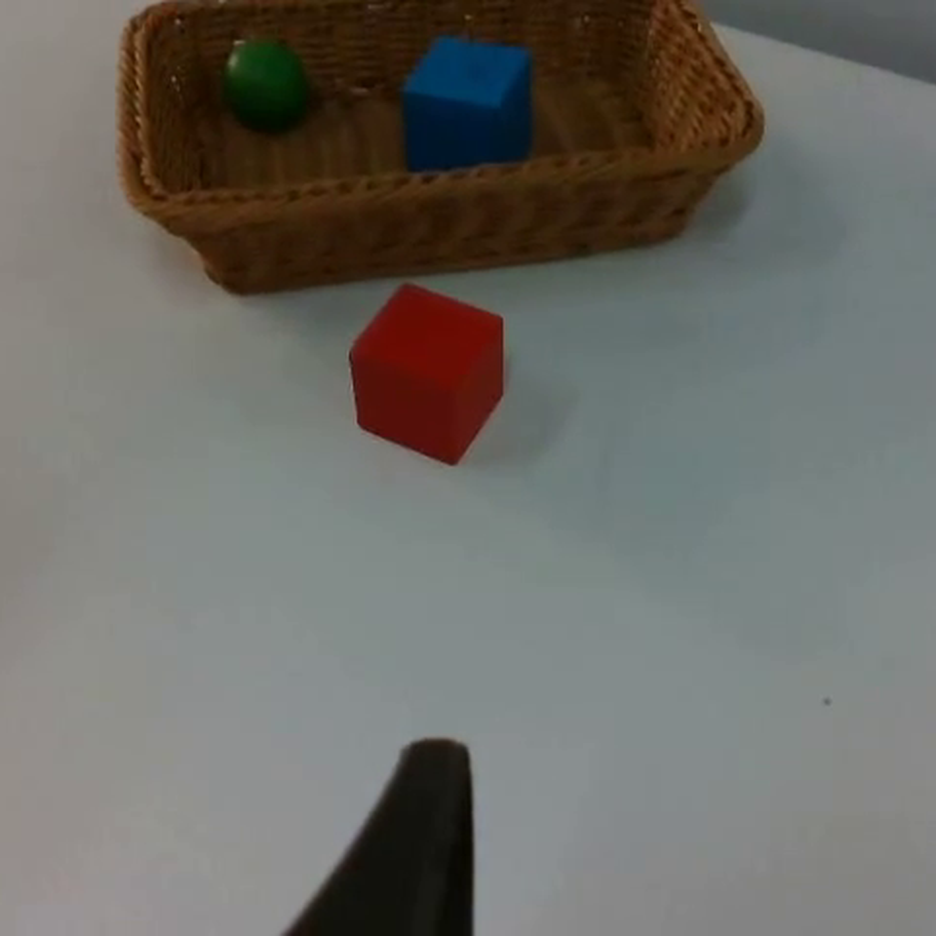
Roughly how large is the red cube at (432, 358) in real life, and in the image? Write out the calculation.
Real size: about 6.6 cm
Edge pixels: (397, 444), (456, 301)
Apparent size = sqrt((456 - 397)^2 + (444 - 301)^2) = 155 px
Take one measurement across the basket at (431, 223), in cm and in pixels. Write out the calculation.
Real size: about 29.0 cm
Edge pixels: (117, 147), (755, 147)
Apparent size = 755 - 117 = 638 px
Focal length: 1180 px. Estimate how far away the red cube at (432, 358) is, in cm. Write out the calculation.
Depth = focal length * real size / apparent size = 1180 * 6.6 / 155 = 50.2 cm
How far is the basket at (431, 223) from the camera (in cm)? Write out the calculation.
Depth = focal length * real size / apparent size = 1180 * 29.0 / 638 = 53.6 cm
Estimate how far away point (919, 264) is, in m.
0.595
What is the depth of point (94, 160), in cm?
65.0
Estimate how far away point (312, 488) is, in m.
0.501
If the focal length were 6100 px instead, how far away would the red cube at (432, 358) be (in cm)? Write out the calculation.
Depth = focal length * real size / apparent size = 6100 * 6.6 / 155 = 259.7 cm
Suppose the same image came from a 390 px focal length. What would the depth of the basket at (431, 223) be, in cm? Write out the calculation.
Depth = focal length * real size / apparent size = 390 * 29.0 / 638 = 17.7 cm
